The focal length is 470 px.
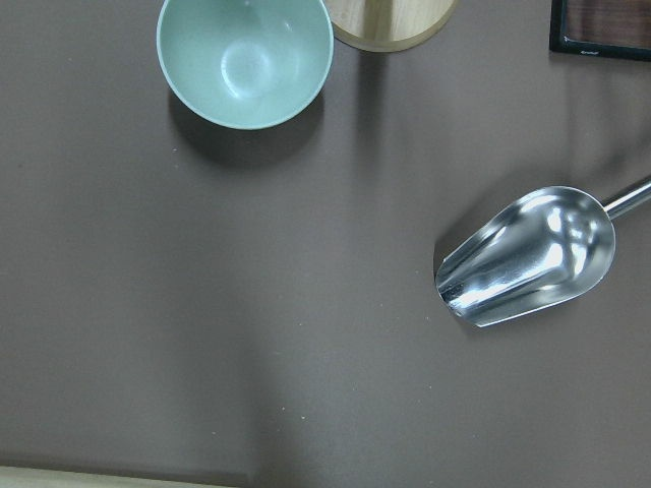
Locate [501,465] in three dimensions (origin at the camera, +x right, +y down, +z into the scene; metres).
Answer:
(0.161, 0.205, 0.431)

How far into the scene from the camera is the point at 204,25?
1.275 ft

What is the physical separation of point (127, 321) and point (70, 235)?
3.51 inches

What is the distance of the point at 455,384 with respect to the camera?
0.428 metres

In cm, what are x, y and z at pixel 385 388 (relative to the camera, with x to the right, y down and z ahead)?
(5.2, 13.2, 42.4)

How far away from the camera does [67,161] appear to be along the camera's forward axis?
1.330 feet

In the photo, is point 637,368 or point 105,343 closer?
point 105,343

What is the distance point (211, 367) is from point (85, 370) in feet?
0.352

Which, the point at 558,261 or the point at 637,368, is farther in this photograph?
the point at 637,368

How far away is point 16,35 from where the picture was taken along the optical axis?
0.402 metres

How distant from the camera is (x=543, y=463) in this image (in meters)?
0.434

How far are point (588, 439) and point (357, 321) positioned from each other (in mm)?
244

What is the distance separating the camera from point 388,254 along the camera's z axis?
42.4 centimetres

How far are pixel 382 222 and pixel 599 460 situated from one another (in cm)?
30.2

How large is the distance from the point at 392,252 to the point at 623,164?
0.233 m

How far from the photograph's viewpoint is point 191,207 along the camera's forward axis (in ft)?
1.353

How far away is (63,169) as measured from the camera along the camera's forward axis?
15.95 inches

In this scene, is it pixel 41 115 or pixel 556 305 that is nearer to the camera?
pixel 41 115

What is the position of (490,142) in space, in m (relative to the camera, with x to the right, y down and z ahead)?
(0.150, -0.091, 0.429)

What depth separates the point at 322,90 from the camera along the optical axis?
41.9 centimetres

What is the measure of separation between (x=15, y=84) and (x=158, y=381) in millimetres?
284
